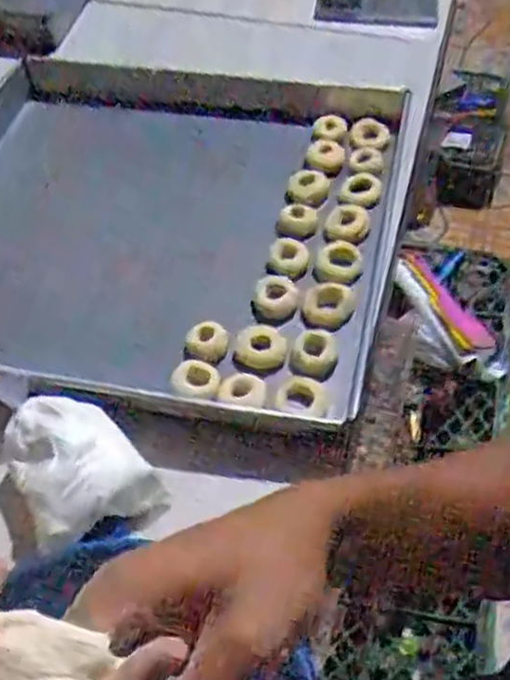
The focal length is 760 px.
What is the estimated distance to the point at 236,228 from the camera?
1.057 metres

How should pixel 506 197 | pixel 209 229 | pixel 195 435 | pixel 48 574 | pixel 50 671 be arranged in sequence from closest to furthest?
pixel 50 671, pixel 48 574, pixel 195 435, pixel 209 229, pixel 506 197

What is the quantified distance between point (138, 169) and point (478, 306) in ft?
1.533

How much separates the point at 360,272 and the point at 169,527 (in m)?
0.318

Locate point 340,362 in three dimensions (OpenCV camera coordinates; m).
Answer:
(0.078, 0.021, 0.695)

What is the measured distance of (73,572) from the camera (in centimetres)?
51.3

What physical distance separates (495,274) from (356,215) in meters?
0.285

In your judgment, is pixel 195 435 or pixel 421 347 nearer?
pixel 195 435

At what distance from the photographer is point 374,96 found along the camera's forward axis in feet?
3.089

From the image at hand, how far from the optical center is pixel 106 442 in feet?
1.984

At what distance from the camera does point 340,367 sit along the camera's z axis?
69.2 cm

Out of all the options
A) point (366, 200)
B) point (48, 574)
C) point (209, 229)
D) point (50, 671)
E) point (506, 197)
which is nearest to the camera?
point (50, 671)

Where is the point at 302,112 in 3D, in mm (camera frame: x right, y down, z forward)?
(61, -289, 990)

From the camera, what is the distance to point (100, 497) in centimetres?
58.7

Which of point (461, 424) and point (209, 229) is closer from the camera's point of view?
point (461, 424)

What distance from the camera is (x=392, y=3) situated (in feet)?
3.650

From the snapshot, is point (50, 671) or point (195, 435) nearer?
point (50, 671)

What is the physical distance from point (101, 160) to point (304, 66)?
0.385 m

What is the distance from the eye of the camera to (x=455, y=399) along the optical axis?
87.0 centimetres

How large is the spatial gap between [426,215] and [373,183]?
151.7 cm

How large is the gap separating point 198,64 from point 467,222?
126.9cm

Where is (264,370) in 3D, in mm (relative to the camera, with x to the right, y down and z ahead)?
(9, 28, 695)

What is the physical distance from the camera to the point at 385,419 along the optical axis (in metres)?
0.821
